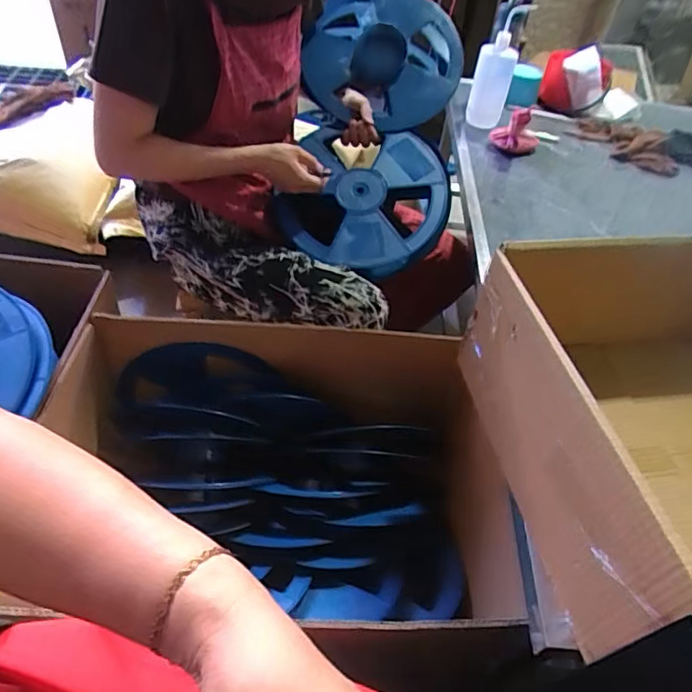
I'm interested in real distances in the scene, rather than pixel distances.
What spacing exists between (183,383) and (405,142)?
2.143 feet

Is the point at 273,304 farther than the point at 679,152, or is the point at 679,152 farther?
the point at 679,152

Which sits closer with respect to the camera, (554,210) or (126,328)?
(126,328)

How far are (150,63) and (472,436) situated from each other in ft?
2.532

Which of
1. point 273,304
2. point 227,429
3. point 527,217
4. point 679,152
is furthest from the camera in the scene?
point 679,152

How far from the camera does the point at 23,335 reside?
782mm

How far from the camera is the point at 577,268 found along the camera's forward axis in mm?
672

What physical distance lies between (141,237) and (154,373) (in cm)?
55.7

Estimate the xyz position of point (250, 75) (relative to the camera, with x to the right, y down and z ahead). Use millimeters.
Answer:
(-159, -449, 889)

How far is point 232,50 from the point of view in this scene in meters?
0.846

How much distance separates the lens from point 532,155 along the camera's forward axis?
4.244 feet

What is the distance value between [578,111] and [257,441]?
127.0cm

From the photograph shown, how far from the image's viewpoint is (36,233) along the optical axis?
1.390m

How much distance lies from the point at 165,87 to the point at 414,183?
46.0cm

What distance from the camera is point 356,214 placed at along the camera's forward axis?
39.58 inches

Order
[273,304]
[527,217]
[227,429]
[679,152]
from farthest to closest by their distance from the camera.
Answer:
[679,152], [527,217], [273,304], [227,429]

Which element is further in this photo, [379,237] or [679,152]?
[679,152]

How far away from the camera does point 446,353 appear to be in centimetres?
86.8

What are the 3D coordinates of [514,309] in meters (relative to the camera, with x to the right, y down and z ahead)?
(0.193, -0.042, 0.596)

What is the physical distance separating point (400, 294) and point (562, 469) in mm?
716

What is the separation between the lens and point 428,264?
1108 millimetres

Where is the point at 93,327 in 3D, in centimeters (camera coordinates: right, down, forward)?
(-40.3, -2.9, 84.9)

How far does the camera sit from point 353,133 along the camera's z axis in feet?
3.452
